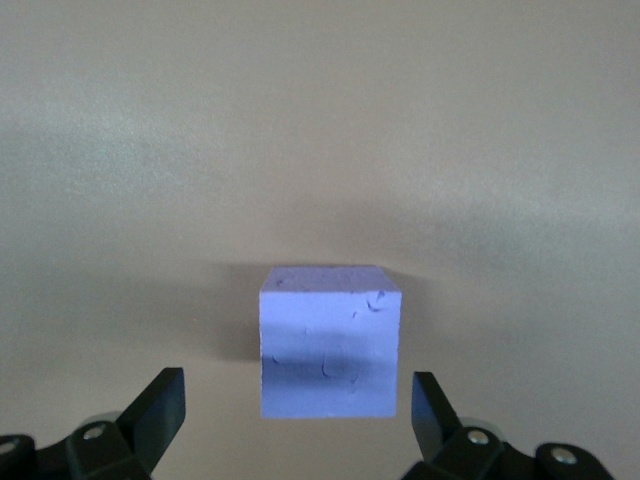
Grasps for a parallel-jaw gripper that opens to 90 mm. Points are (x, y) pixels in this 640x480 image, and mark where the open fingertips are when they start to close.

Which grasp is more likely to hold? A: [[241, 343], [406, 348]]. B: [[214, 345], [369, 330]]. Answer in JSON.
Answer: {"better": "A", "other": "finger_hits_object"}

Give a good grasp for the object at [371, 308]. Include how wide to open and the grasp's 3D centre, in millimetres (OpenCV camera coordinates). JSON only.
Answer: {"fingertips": [[244, 332], [406, 331]], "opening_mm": 85, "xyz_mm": [2, 46, 202]}

